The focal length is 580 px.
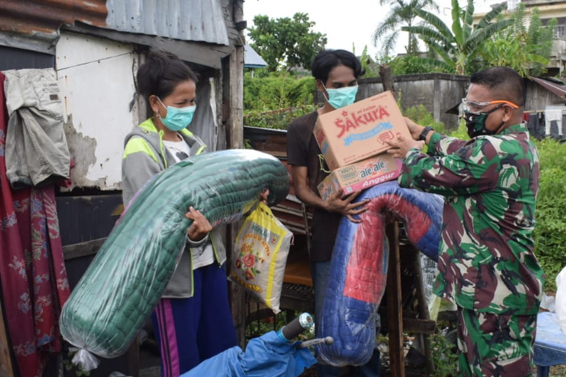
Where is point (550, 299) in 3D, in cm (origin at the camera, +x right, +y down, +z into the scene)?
(223, 93, 463)

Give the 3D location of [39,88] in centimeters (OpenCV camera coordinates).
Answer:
(-139, -57, 345)

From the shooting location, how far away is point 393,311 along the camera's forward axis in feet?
12.0

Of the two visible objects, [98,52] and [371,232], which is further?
[98,52]

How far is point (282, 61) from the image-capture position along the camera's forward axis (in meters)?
24.0

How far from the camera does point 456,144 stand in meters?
2.82

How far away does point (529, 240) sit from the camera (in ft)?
9.03

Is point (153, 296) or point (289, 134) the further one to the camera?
point (289, 134)

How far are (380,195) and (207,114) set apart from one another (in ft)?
7.97

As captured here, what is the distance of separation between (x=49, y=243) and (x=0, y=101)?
2.87 feet

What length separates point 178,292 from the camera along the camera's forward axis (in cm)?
266

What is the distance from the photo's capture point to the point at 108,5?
160 inches

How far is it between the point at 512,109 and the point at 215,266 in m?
1.66

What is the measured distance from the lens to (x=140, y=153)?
274 cm

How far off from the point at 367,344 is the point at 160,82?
1.74 metres

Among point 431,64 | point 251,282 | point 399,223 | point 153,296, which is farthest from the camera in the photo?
point 431,64

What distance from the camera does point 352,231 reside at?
3178 millimetres

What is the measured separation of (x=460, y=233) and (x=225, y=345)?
4.31 ft

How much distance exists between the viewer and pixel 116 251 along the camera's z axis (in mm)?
2481

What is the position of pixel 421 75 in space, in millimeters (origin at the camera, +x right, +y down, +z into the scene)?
(4716, -3851, 19370)

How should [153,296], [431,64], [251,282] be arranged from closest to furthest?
[153,296]
[251,282]
[431,64]

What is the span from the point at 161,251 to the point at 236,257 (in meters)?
0.81
